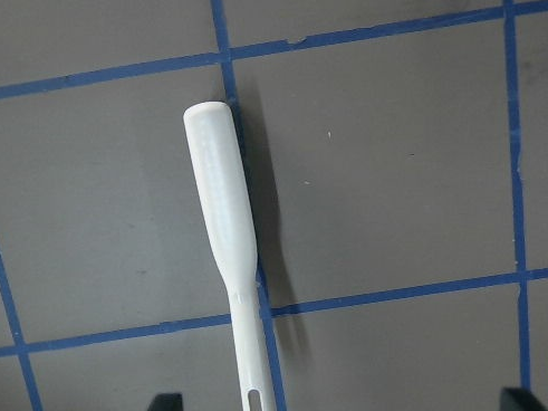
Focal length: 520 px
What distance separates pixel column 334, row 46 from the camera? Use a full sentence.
In camera coordinates, pixel column 334, row 46 has a depth of 17.4 in.
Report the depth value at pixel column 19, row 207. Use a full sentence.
In camera coordinates, pixel column 19, row 207 has a depth of 19.1 in.
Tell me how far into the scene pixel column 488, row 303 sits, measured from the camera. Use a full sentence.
From the lens, pixel column 488, row 303 is about 19.0 in away.
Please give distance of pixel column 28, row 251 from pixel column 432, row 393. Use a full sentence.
The distance separating pixel column 28, row 251 and pixel column 432, row 393 is roughly 16.2 in.
